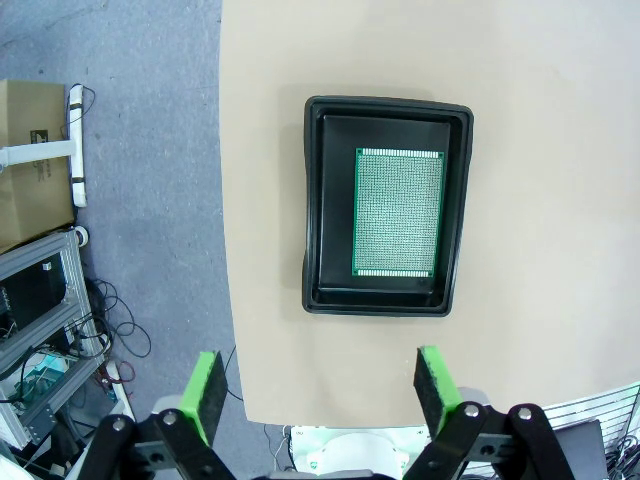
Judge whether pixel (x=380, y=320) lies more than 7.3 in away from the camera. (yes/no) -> Yes
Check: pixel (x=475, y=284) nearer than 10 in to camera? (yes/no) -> No
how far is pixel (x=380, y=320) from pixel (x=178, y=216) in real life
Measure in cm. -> ~109.6 cm
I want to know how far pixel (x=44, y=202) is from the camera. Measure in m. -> ~1.096 m
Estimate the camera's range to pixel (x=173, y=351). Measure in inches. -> ~57.0 in
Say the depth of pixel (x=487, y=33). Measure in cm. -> ~27.2 cm
